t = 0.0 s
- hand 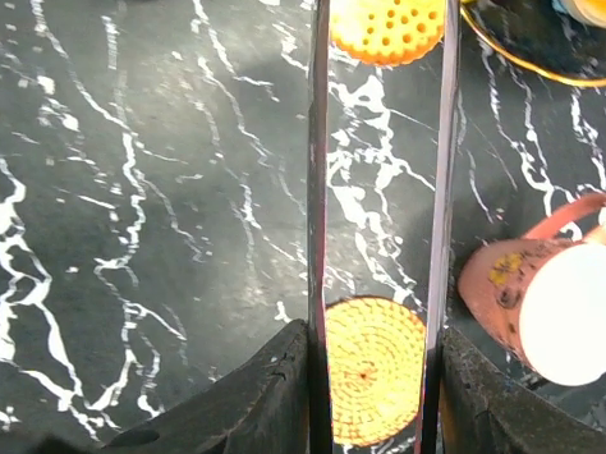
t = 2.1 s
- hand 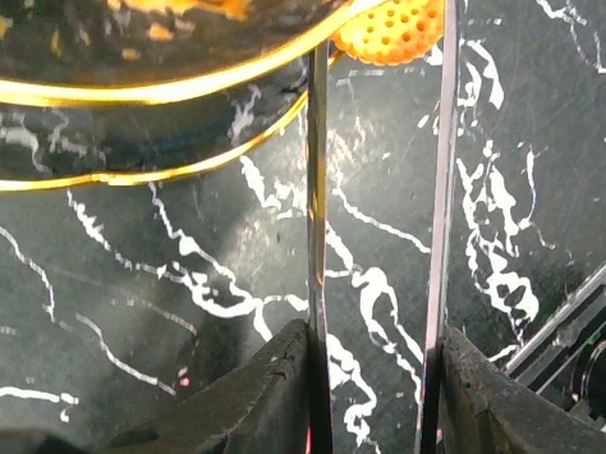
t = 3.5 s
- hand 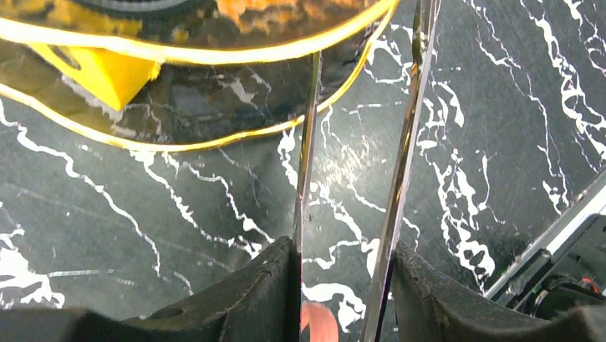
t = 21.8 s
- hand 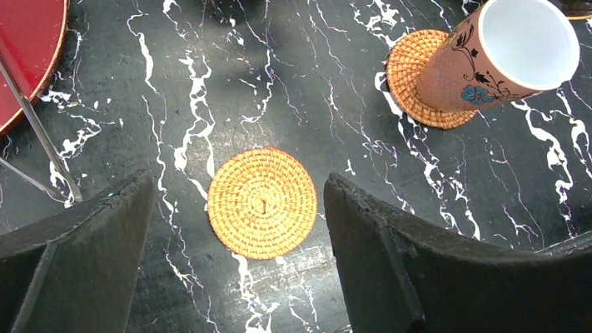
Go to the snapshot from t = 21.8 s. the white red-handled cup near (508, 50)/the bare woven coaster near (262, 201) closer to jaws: The bare woven coaster
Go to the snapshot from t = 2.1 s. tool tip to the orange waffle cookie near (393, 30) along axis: 5 centimetres
